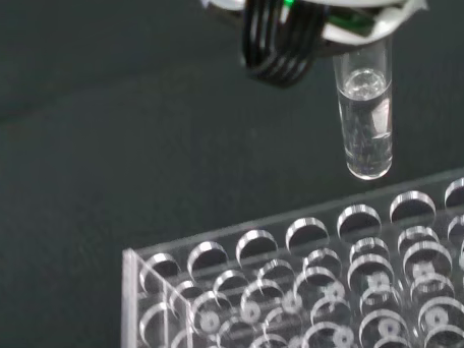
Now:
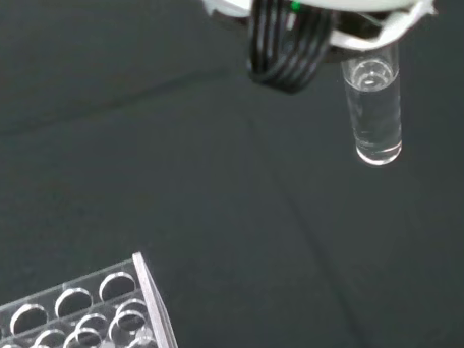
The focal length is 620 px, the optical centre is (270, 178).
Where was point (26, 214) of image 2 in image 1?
[435, 80]
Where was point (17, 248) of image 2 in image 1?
[430, 118]
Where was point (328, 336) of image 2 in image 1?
out of view
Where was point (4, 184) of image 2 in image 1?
[403, 47]
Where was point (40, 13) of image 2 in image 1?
out of view
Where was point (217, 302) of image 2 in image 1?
out of view
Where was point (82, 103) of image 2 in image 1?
out of view
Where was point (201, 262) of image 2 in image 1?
out of view
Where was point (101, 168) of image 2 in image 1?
out of view
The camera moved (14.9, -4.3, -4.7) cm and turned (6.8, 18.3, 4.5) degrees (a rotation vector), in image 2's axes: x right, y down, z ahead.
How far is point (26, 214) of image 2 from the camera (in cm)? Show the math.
In image 1: (435, 80)
Lens distortion: small
With the camera's turn undone = (435, 80) rotated by (-6.8, -18.3, -4.5) degrees = (227, 152)
Parallax in x = 227 - 26 = 201 px
Pixels from centre = 227 - 270 = -43 px
Depth = (focal length · move right - pixels from centre · move ahead) / parallax = (620 · 14.9 - (-43) · (-4.7)) / 201 = (9238 - 202.1) / 201 = 9035.9 / 201 = 45.0 cm
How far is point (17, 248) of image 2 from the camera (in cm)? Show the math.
In image 1: (430, 118)
Lens distortion: small
With the camera's turn undone = (430, 118) rotated by (-6.8, -18.3, -4.5) degrees = (226, 189)
Parallax in x = 226 - 17 = 209 px
Pixels from centre = 226 - 270 = -44 px
Depth = (focal length · move right - pixels from centre · move ahead) / parallax = (620 · 14.9 - (-44) · (-4.7)) / 209 = (9238 - 206.8) / 209 = 9031.2 / 209 = 43.2 cm
